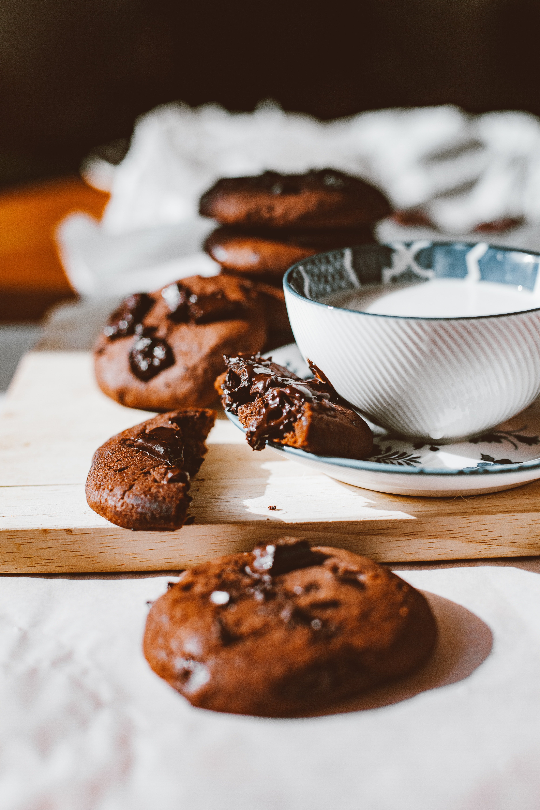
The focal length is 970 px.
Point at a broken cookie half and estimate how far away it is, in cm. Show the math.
Location: (149, 470)
Edge pixels: (104, 517), (209, 410)
Apparent size = √((209 - 104)² + (517 - 410)²) = 150 px
True size ≈ 4.7 cm
Distance from the camera = focal length · true size / apparent size = 970 · 4.7 / 150 = 30.4 cm
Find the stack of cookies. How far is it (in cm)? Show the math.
Location: (286, 227)
Edge pixels: (210, 254), (380, 193)
Apparent size = √((380 - 210)² + (254 - 193)²) = 181 px
True size ≈ 8.1 cm
Distance from the camera = focal length · true size / apparent size = 970 · 8.1 / 181 = 43.4 cm
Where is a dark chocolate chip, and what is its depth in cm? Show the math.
Location: (285, 557)
Edge pixels: (253, 560), (324, 555)
Apparent size = √((324 - 253)² + (560 - 555)²) = 71 px
True size ≈ 2.0 cm
Distance from the camera = focal length · true size / apparent size = 970 · 2.0 / 71 = 27.3 cm
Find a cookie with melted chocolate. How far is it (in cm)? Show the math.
Location: (286, 630)
Edge pixels: (143, 642), (432, 618)
Apparent size = √((432 - 143)² + (642 - 618)²) = 290 px
True size ≈ 7.5 cm
Distance from the camera = focal length · true size / apparent size = 970 · 7.5 / 290 = 25.1 cm
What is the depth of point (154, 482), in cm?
29.1
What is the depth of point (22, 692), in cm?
25.4
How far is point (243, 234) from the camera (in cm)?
44.4
